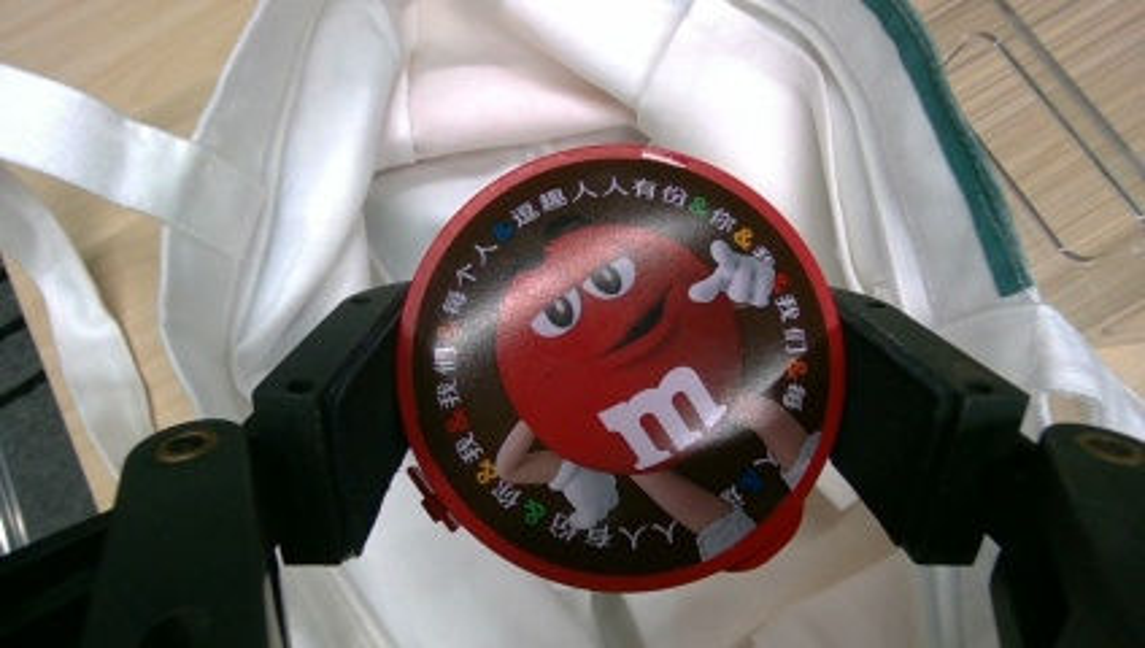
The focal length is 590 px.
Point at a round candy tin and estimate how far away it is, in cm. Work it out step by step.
Pixel: (622, 344)
Opposite edges: (621, 147), (621, 589)
Size in the image = 589 - 147 = 442 px
Actual size ~ 5.6 cm
Depth = focal length * actual size / size in the image = 590 * 5.6 / 442 = 7.5 cm
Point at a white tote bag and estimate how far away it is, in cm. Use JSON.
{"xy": [387, 101], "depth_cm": 21.7}
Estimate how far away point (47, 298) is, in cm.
24.7
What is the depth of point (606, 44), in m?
0.216
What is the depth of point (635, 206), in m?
0.076
